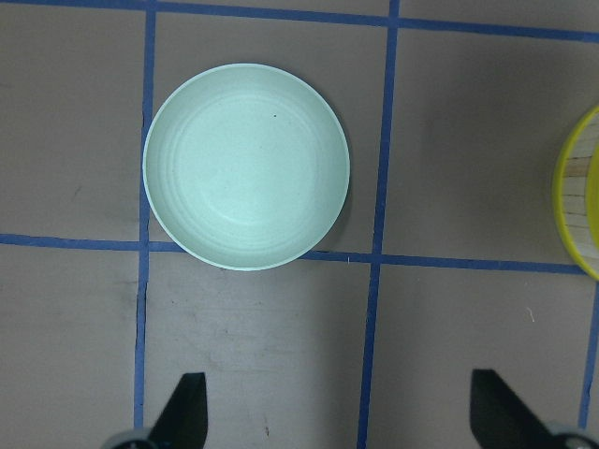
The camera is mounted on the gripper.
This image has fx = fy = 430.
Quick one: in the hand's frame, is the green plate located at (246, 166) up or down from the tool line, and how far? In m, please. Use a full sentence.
In the gripper's frame, the vertical correction needed to align with the green plate located at (246, 166) is 0.089 metres up.
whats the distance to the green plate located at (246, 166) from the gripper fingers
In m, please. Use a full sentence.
Right now, the green plate located at (246, 166) is 0.314 metres from the gripper tips.
